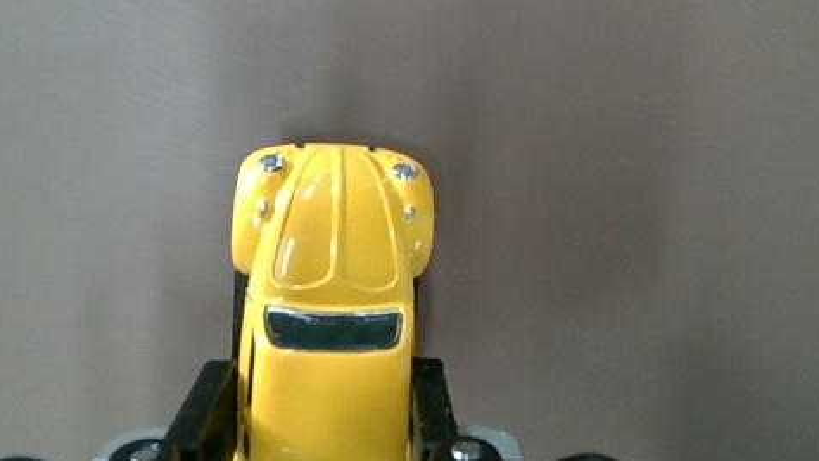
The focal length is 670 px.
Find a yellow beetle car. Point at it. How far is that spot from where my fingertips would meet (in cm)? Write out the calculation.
Where the fingertips would meet: at (320, 395), depth ≈ 16.4 cm
Yellow beetle car: at (332, 220), depth ≈ 14.3 cm
Forward = object depth - fingertip depth = 14.3 - 16.4 = -2.1 cm
Right of the fingertips ≈ 0.4 cm
Down from the fingertips ≈ -4.6 cm
Straight-line distance = √(forward² + right² + down²) = √((-2.1)² + 0.4² + (-4.6)²) = 5.1 cm
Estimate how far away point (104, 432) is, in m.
0.185
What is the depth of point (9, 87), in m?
0.177
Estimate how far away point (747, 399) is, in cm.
19.7
